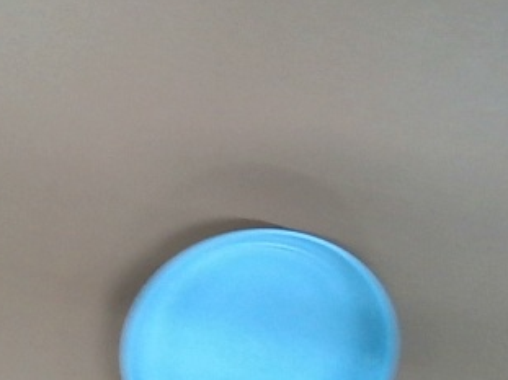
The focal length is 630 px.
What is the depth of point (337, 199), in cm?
44.7
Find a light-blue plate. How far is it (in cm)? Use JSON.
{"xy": [260, 343], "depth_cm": 47.3}
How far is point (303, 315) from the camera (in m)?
0.467
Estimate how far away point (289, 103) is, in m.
0.427
